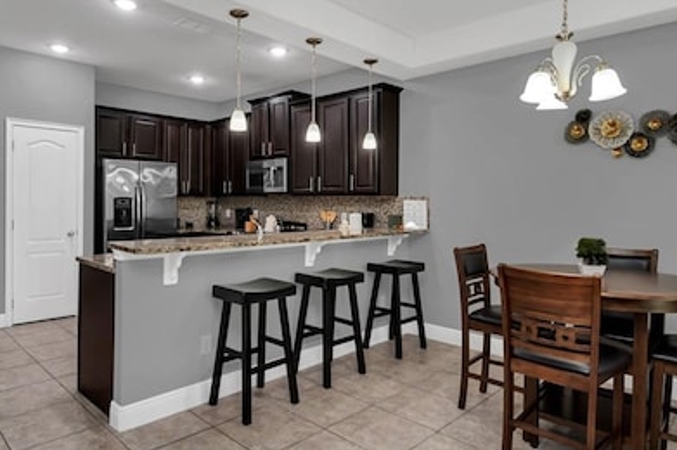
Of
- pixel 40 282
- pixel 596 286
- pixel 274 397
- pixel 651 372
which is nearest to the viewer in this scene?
pixel 596 286

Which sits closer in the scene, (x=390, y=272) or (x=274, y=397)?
(x=274, y=397)

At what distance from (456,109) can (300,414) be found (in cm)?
297

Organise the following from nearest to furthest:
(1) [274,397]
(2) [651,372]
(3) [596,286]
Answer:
(3) [596,286] < (2) [651,372] < (1) [274,397]

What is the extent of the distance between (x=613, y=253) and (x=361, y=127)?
2.44 metres

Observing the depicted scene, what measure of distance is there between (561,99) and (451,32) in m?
1.93

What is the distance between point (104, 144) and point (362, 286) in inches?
135

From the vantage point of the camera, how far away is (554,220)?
4.08 m

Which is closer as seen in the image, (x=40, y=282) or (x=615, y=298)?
(x=615, y=298)

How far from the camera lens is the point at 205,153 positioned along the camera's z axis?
658 cm

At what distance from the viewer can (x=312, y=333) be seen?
357 cm

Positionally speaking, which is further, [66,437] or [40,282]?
[40,282]

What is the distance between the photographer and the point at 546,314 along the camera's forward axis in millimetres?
2361

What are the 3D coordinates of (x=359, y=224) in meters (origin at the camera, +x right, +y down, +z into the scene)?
(0.17, -0.02, 4.67)

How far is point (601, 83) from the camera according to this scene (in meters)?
2.49

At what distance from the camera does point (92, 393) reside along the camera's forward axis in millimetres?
3081

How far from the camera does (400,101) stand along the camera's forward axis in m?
4.98

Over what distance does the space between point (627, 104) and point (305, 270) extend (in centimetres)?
263

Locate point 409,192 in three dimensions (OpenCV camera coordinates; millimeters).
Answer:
(677, -327, 4950)

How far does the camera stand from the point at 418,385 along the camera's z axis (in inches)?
144

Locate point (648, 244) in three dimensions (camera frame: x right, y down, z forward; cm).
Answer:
(213, 13, 368)

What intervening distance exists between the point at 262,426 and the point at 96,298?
1299mm

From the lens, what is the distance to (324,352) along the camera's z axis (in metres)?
3.51
